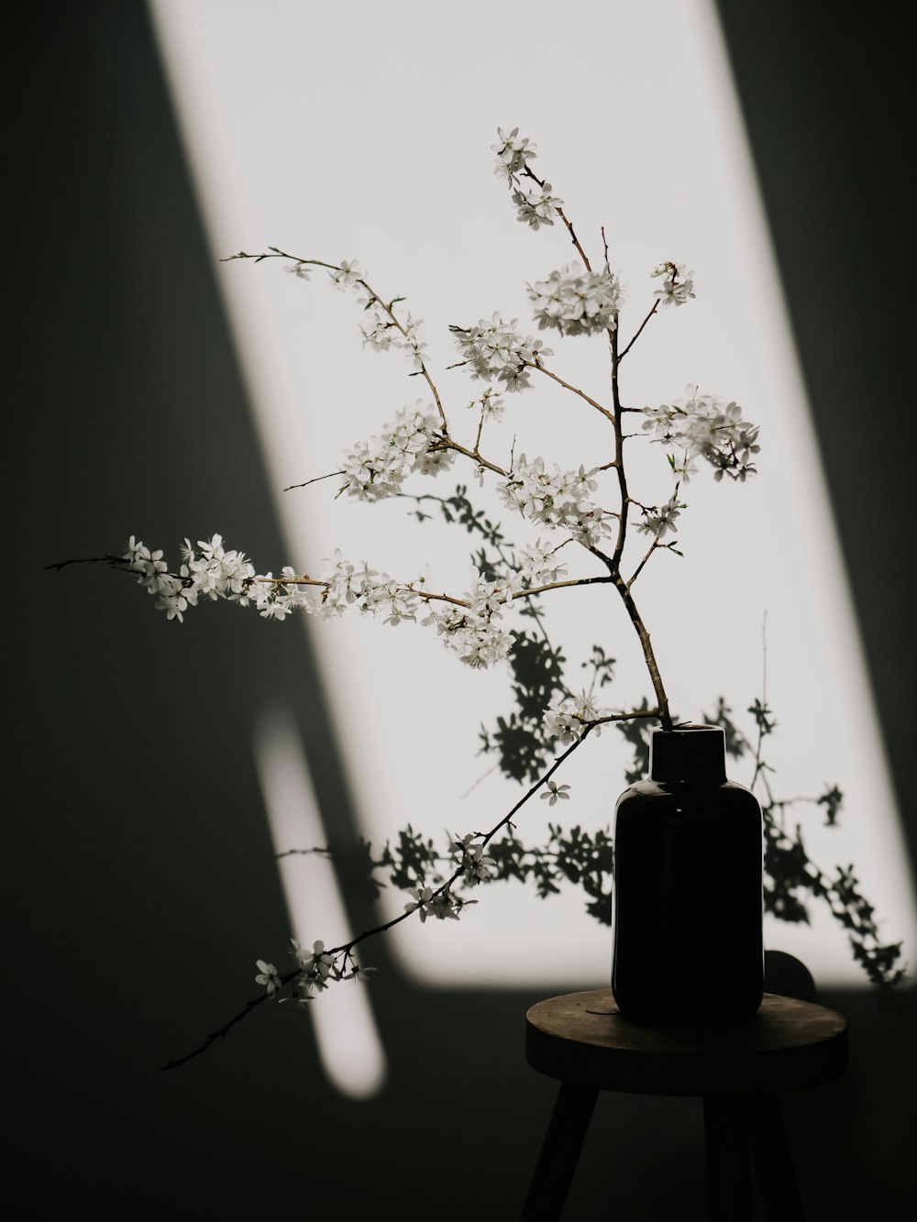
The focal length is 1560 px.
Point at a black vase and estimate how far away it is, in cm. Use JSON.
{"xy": [688, 888], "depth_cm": 142.8}
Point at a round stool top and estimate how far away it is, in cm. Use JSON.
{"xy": [685, 1052], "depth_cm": 134.1}
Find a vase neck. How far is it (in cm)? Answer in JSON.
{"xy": [689, 754], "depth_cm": 146.6}
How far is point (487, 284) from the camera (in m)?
1.75
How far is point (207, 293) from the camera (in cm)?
181.1
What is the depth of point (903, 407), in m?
1.67
